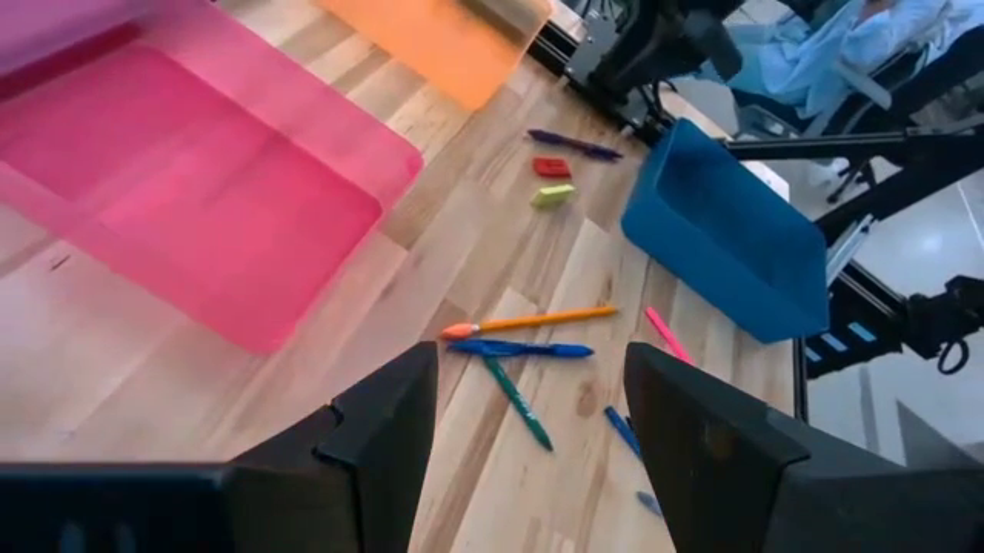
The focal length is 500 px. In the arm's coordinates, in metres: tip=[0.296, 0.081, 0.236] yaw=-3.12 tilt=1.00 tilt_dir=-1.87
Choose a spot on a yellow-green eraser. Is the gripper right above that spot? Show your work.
Yellow-green eraser: pixel (551, 197)
Spot straight below the gripper: (328, 517)
Offset right in the picture ~ 0.168 m
Offset up in the picture ~ 0.313 m
Picture right, in the arm's axes = (cos(yaw), sin(yaw)) = (cos(-3.12), sin(-3.12)) = (-1.000, -0.022)
Picture up, in the arm's axes = (-sin(yaw), cos(yaw)) = (0.022, -1.000)
Move = offset right * picture right + offset up * picture up = 0.168 * (-1.000, -0.022) + 0.313 * (0.022, -1.000) = (-0.161, -0.317) m
Target = tip + move = (0.296, 0.081) + (-0.161, -0.317) = (0.135, -0.236) m
Length of the move = sqrt((-0.161)**2 + (-0.317)**2) = 0.356 m
Lined up (within 0.02 m)? 0.356 >= 0.02, so no
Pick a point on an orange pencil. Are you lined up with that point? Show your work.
Orange pencil: pixel (458, 331)
Spot straight below the gripper: (328, 517)
Offset right in the picture ~ 0.076 m
Offset up in the picture ~ 0.140 m
Picture right, in the arm's axes = (cos(yaw), sin(yaw)) = (cos(-3.12), sin(-3.12)) = (-1.000, -0.022)
Picture up, in the arm's axes = (-sin(yaw), cos(yaw)) = (0.022, -1.000)
Move = offset right * picture right + offset up * picture up = 0.076 * (-1.000, -0.022) + 0.140 * (0.022, -1.000) = (-0.073, -0.142) m
Target = tip + move = (0.296, 0.081) + (-0.073, -0.142) = (0.223, -0.061) m
Length of the move = sqrt((-0.073)**2 + (-0.142)**2) = 0.160 m
Lined up (within 0.02 m)? 0.160 >= 0.02, so no
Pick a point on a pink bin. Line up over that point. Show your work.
Pink bin: pixel (189, 158)
Spot straight below the gripper: (328, 517)
Offset right in the picture ~ -0.145 m
Offset up in the picture ~ 0.232 m
Picture right, in the arm's axes = (cos(yaw), sin(yaw)) = (cos(-3.12), sin(-3.12)) = (-1.000, -0.022)
Picture up, in the arm's axes = (-sin(yaw), cos(yaw)) = (0.022, -1.000)
Move = offset right * picture right + offset up * picture up = -0.145 * (-1.000, -0.022) + 0.232 * (0.022, -1.000) = (0.150, -0.229) m
Target = tip + move = (0.296, 0.081) + (0.150, -0.229) = (0.446, -0.148) m
Length of the move = sqrt(0.150**2 + (-0.229)**2) = 0.274 m
Already lined up (within 0.02 m)? 0.274 >= 0.02, so no
